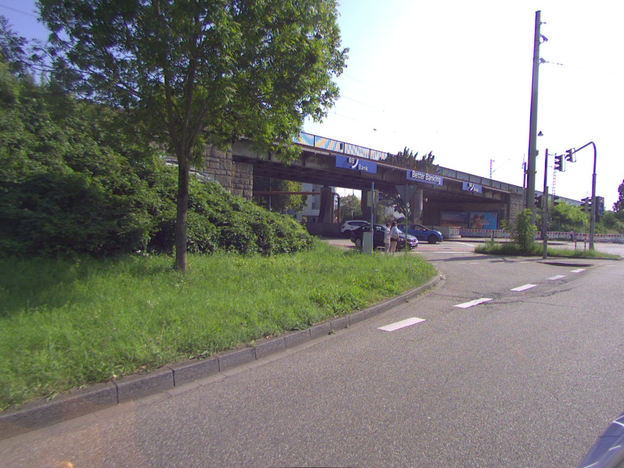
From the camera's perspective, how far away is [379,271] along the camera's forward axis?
30.7ft

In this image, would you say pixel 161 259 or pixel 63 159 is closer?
pixel 161 259

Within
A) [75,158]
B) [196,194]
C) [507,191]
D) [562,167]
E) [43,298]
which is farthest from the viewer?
[507,191]

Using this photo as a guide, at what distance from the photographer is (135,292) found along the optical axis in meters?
6.57

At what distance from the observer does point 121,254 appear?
864 centimetres

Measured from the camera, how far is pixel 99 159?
11.8 metres

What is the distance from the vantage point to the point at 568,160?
27.2 metres

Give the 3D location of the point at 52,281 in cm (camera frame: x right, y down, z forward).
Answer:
(-428, 75, 643)

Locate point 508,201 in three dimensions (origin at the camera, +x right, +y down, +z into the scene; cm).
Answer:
(2742, -437, 5371)

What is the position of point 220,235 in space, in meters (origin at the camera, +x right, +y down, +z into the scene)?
(-2.67, 0.05, 11.39)

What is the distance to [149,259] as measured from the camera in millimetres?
8355

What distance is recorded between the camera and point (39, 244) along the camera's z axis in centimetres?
796

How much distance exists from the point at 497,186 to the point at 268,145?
4706 cm

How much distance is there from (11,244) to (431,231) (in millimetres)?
26924

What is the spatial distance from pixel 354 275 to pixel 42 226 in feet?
22.1

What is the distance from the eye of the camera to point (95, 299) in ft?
18.8

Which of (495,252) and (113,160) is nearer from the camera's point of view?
(113,160)

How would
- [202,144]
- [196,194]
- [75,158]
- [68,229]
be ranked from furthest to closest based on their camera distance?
[196,194]
[75,158]
[202,144]
[68,229]

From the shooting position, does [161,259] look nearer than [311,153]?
Yes

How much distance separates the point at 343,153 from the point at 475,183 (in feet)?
75.0

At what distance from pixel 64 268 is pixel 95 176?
15.8ft

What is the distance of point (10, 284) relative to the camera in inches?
245

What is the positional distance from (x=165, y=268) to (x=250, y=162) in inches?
799
